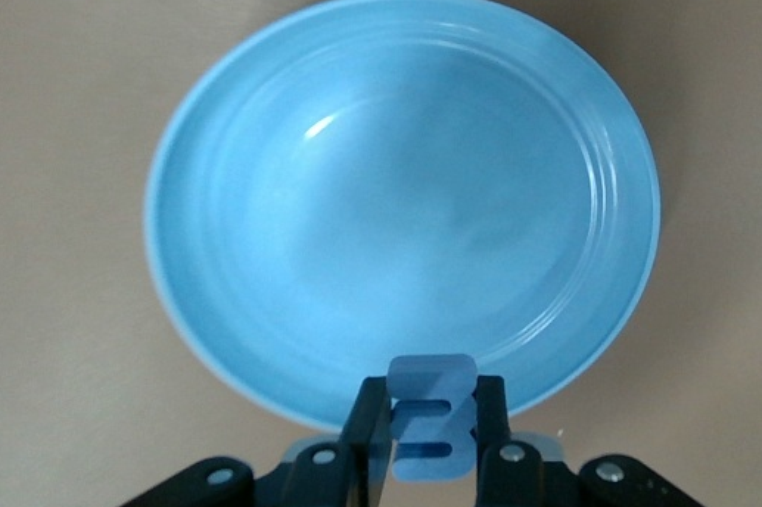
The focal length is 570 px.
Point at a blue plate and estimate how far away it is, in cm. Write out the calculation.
Location: (409, 171)
Edges: (147, 229), (656, 183)
Size in the image = sqrt((656 - 147)**2 + (229 - 183)**2) = 511 px
Physical size ~ 19.2 cm
Distance = focal length * physical size / size in the image = 570 * 19.2 / 511 = 21.4 cm
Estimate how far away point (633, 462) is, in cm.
11.2
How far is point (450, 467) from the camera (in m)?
0.15
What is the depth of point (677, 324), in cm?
28.7
